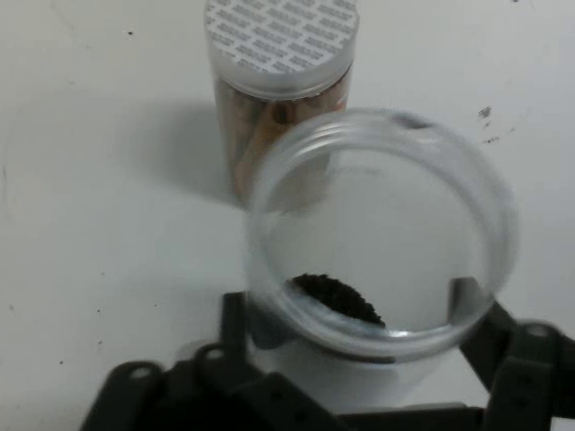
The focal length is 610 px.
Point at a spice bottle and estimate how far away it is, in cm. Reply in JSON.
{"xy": [282, 55], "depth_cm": 24.2}
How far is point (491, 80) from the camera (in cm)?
37.8
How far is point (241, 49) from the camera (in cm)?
24.4
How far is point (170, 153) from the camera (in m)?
0.365
